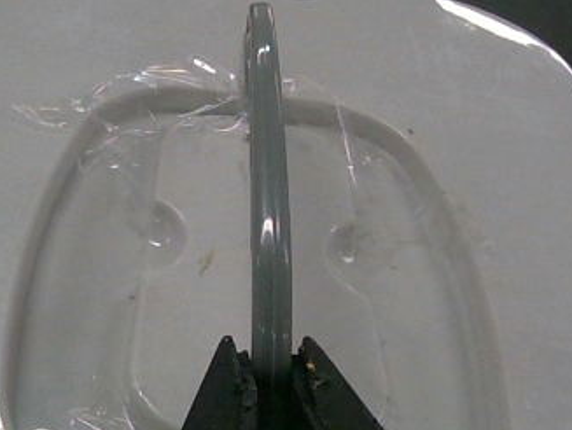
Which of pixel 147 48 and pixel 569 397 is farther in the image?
pixel 147 48

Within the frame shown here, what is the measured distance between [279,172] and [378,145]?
0.301 feet

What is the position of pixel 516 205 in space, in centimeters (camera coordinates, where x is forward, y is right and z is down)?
(19.0, 5.9, -0.2)

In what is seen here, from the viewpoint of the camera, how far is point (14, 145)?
173mm

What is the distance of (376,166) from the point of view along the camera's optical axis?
0.187m

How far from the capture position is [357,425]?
81 millimetres

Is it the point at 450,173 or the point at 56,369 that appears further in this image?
the point at 450,173

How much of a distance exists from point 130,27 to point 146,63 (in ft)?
0.084

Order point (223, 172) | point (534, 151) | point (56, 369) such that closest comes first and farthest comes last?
point (56, 369) < point (223, 172) < point (534, 151)

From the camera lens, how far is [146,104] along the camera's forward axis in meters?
0.186

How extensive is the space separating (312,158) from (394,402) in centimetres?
7.3

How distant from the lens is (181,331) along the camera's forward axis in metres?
0.132

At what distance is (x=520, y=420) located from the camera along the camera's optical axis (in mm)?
138

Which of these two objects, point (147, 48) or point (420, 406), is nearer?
point (420, 406)

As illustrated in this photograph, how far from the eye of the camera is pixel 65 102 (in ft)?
0.622

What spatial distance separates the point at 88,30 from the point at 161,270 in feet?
0.362

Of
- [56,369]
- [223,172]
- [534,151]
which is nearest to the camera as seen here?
[56,369]

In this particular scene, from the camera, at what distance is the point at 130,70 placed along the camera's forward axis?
204 mm

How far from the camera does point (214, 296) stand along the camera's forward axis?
140mm

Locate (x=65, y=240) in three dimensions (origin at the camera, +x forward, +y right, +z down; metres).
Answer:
(0.148, -0.047, 0.006)

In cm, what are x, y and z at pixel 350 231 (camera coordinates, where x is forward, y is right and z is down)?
(16.6, 1.5, 0.4)
